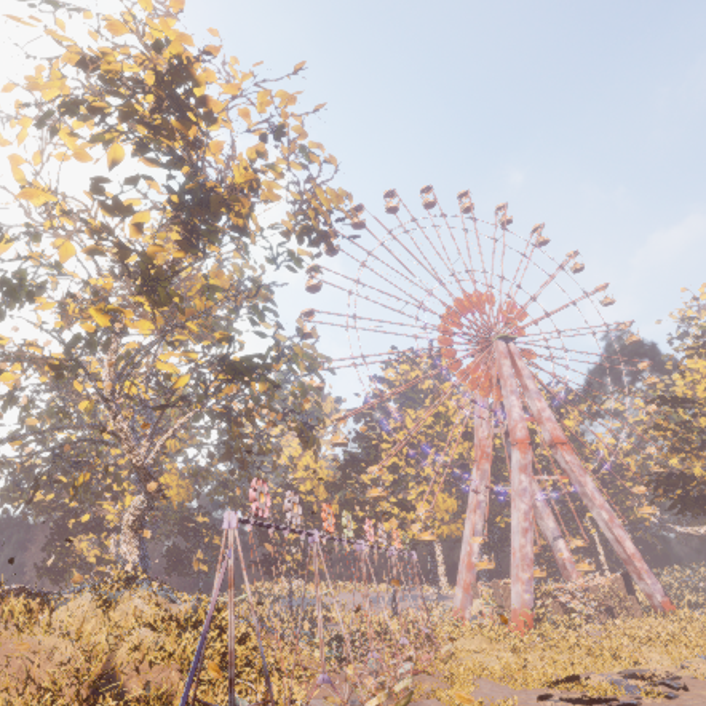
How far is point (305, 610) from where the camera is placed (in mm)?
57933

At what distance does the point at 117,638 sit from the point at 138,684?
6.56 ft

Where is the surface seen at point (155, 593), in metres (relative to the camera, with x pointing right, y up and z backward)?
(-9.92, -11.93, -24.39)

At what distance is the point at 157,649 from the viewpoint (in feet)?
64.3

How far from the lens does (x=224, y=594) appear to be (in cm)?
7357

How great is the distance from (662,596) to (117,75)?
53956mm

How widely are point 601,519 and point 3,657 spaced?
154 feet

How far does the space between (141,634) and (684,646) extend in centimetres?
2751

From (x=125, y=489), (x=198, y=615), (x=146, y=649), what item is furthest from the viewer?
(x=125, y=489)

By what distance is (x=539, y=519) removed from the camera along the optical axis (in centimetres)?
5498

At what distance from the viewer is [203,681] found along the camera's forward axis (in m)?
18.8

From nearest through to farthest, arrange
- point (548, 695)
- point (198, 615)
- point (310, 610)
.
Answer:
point (548, 695) → point (198, 615) → point (310, 610)

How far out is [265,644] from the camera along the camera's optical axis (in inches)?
975

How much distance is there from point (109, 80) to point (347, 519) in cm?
1964

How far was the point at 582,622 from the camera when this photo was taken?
39.1 meters

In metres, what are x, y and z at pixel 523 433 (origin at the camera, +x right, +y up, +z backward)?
(15.36, -7.43, -49.69)

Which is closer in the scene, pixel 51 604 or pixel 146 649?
pixel 146 649

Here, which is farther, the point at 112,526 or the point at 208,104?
the point at 112,526

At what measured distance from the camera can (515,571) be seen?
42889 millimetres

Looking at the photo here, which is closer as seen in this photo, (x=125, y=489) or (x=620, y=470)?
(x=125, y=489)

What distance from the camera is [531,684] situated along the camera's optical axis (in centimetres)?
2233

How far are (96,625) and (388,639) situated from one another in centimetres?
2527

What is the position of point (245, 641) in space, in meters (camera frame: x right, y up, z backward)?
(-5.44, -14.15, -24.65)
